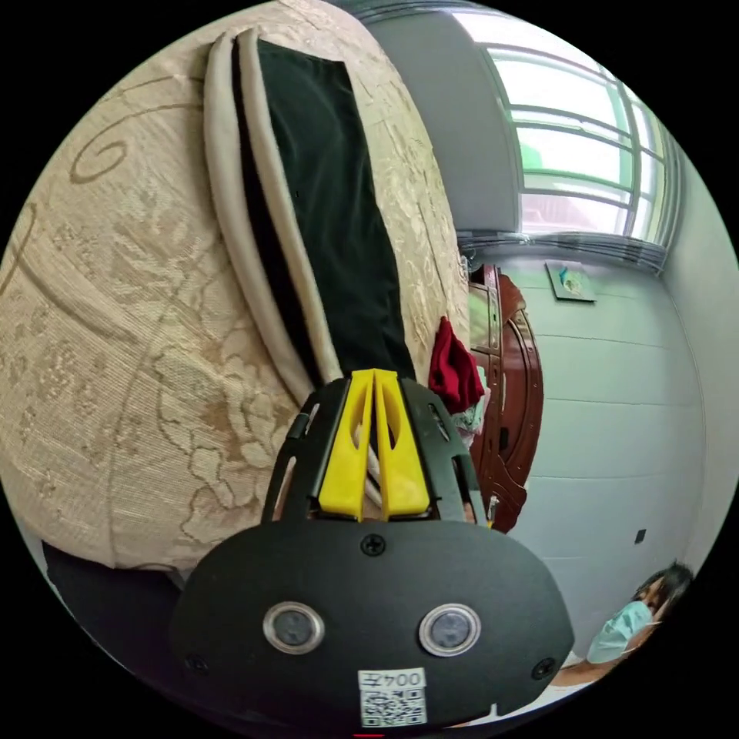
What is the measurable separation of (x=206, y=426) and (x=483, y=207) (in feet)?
8.446

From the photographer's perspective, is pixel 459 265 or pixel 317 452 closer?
pixel 317 452

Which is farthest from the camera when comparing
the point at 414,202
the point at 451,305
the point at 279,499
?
the point at 451,305

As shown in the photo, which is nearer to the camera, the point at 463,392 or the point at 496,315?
the point at 463,392

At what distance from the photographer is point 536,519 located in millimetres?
1039

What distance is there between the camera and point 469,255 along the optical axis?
181.0 cm

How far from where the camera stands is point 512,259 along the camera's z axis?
1.950 m

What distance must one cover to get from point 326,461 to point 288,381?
150 mm

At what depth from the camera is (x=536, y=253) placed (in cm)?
179.6

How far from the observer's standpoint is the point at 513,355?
60.30 inches

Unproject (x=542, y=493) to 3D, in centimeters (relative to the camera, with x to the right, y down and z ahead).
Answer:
(119.0, 81.0, 110.3)

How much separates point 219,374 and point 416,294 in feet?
1.863

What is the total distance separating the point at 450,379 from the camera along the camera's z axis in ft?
2.538

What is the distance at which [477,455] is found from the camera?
1.225 metres

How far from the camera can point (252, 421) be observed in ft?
0.568

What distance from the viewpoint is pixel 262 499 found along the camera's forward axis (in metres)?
0.174

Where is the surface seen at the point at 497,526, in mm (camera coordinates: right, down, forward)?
(828, 981, 1084)

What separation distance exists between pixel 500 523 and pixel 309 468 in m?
1.632

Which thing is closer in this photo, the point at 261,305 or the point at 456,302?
the point at 261,305

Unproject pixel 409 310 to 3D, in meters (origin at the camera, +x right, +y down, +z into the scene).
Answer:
(0.100, -0.174, 0.550)

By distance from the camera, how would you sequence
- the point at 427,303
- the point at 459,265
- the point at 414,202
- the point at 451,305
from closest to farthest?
the point at 414,202
the point at 427,303
the point at 451,305
the point at 459,265

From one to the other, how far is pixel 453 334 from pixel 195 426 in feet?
2.896
